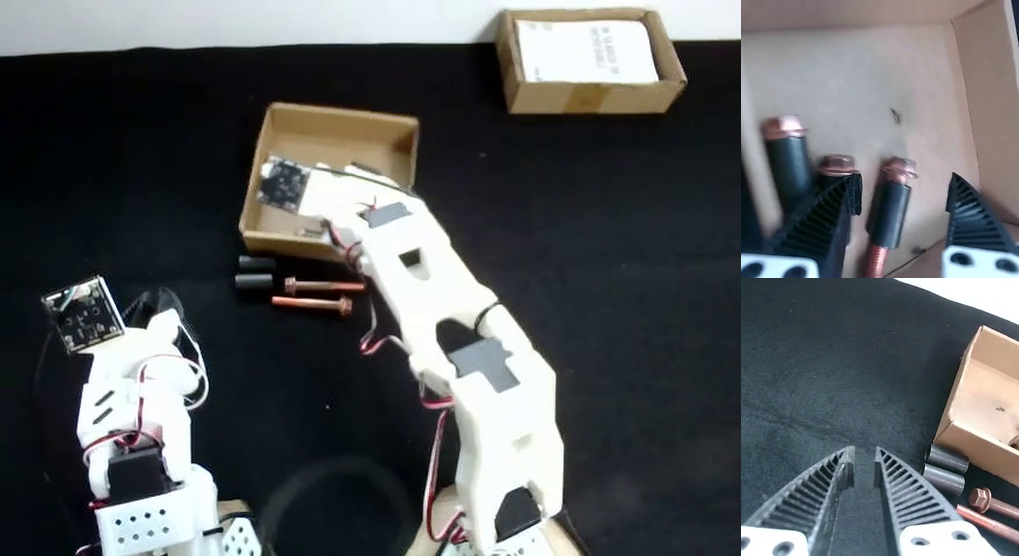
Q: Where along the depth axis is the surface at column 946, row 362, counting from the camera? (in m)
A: 0.315
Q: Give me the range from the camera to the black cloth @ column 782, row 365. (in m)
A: 0.245
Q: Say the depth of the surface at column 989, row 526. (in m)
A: 0.201
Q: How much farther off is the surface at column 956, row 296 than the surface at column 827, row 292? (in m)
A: 0.070
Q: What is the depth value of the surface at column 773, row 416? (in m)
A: 0.211
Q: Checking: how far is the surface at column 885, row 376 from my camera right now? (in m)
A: 0.273
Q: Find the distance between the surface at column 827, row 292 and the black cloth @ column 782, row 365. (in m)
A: 0.143
